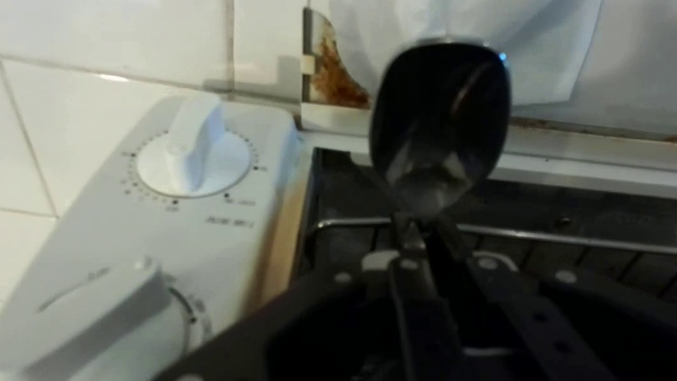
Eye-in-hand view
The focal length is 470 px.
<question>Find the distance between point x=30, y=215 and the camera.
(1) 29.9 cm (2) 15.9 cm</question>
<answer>(1)</answer>
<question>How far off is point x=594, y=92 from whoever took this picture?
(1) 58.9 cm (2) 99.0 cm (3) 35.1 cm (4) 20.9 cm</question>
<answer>(4)</answer>
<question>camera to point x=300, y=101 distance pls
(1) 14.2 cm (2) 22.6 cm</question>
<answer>(2)</answer>
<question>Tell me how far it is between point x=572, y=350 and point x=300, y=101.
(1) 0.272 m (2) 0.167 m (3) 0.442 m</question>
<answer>(2)</answer>
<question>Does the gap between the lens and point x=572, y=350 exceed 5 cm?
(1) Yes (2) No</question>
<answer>(1)</answer>
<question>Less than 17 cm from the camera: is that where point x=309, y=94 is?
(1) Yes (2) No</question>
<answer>(2)</answer>
